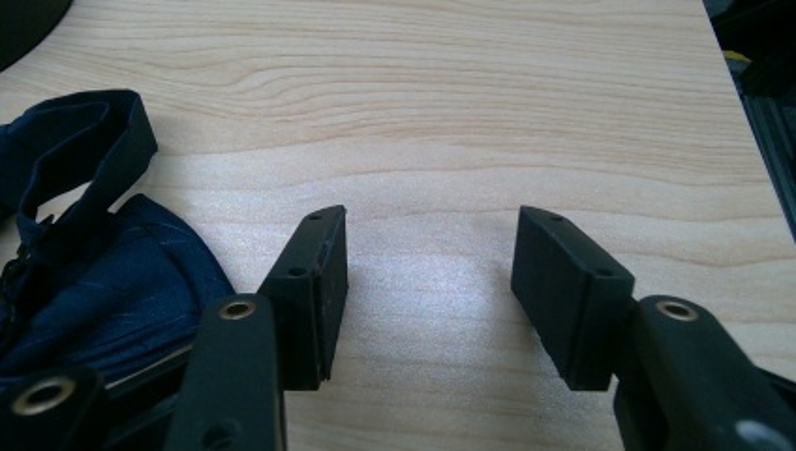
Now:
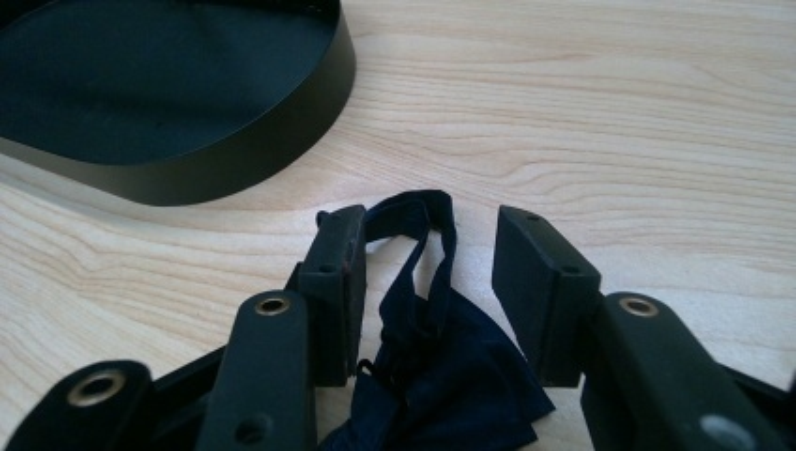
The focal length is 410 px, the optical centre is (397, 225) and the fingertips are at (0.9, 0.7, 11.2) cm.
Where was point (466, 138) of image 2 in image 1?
[196, 51]
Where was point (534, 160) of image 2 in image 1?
[265, 67]
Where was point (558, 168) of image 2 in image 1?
[289, 72]
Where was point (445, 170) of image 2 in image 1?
[168, 83]
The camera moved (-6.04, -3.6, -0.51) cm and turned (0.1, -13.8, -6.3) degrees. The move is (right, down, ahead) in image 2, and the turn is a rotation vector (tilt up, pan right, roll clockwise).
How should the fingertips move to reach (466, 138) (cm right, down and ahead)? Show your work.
Match in image 1: (196, 51)
Lens distortion: small
Without the rotation = (196, 51) rotated by (-0.1, 13.8, 6.3) degrees = (325, 51)
Parallax in x = 325 - 466 = -141 px
Pixels from centre = 325 - 397 = -72 px
Depth = (focal length * move right - pixels from centre * move ahead) / parallax = (410 * (-6.04) - (-72) * (-0.51)) / (-141) = (-2476.4 - 36.72) / (-141) = -2513.12 / (-141) = 17.8 cm
Right of the camera = (x - centre x) * depth / focal length = (466 - 397) * 17.8 / 410 = 3.0 cm
Down from the camera = (y - centre y) * depth / focal length = (138 - 225) * 17.8 / 410 = -3.8 cm
From the fingertips = (right, down, depth) - fingertips = (3.0, -3.8, 17.8) - (0.9, 0.7, 11.2) = (2.1, -4.5, 6.6) cm
Between the fingers? no
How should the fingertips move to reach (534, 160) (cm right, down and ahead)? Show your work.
Match in image 1: (265, 67)
Lens distortion: small
Without the rotation = (265, 67) rotated by (-0.1, 13.8, 6.3) degrees = (385, 67)
Parallax in x = 385 - 534 = -149 px
Pixels from centre = 385 - 397 = -12 px
Depth = (focal length * move right - pixels from centre * move ahead) / parallax = (410 * (-6.04) - (-12) * (-0.51)) / (-149) = (-2476.4 - 6.12) / (-149) = -2482.52 / (-149) = 16.7 cm
Right of the camera = (x - centre x) * depth / focal length = (534 - 397) * 16.7 / 410 = 5.6 cm
Down from the camera = (y - centre y) * depth / focal length = (160 - 225) * 16.7 / 410 = -2.6 cm
From the fingertips = (right, down, depth) - fingertips = (5.6, -2.6, 16.7) - (0.9, 0.7, 11.2) = (4.7, -3.3, 5.5) cm
Between the fingers? no
